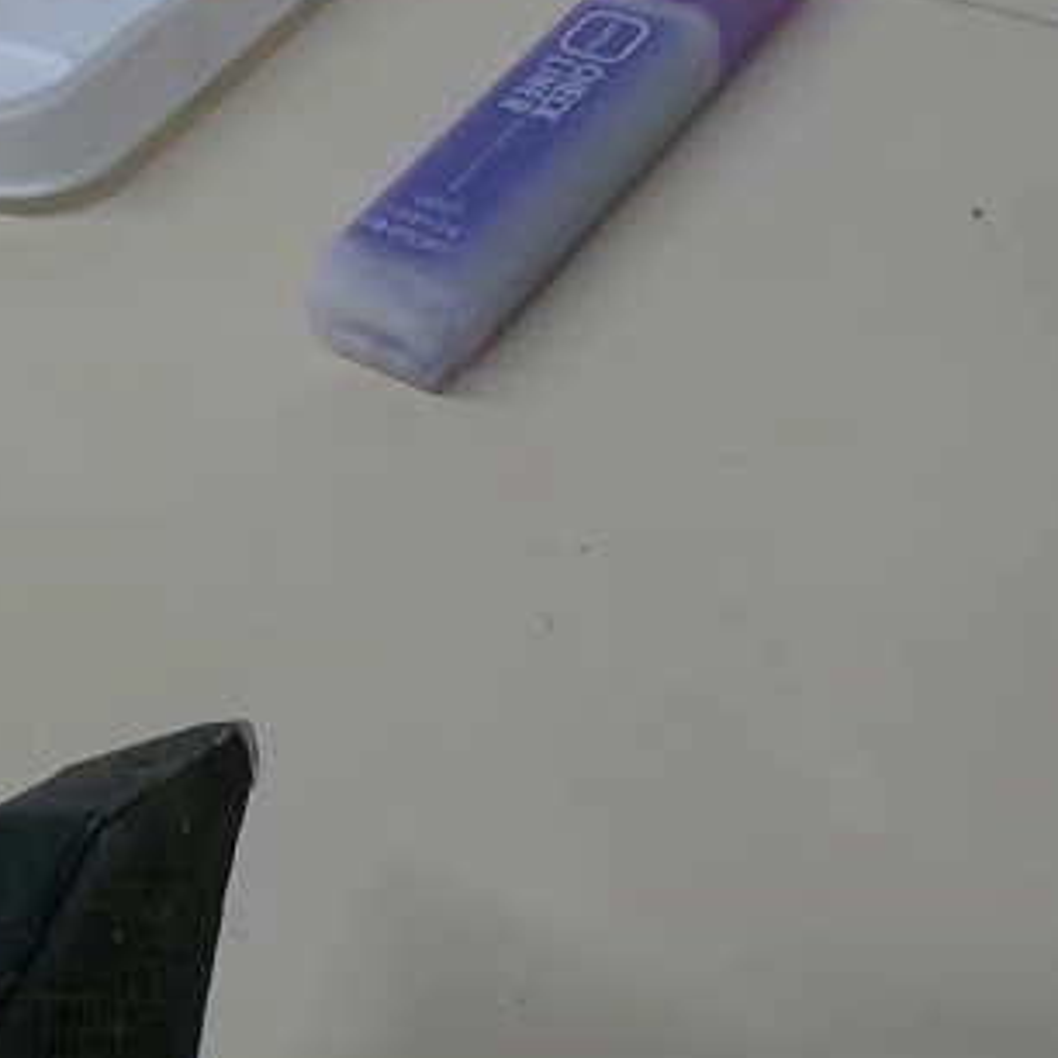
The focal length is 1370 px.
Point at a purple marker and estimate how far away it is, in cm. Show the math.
Location: (558, 119)
Edges: (510, 73), (627, 190)
Apparent span = sqrt((627 - 510)**2 + (190 - 73)**2) = 165 px
Physical span ~ 2.6 cm
Depth = focal length * physical span / apparent span = 1370 * 2.6 / 165 = 21.6 cm
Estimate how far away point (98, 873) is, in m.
0.073
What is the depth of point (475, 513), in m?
0.183
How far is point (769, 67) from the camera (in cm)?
23.6
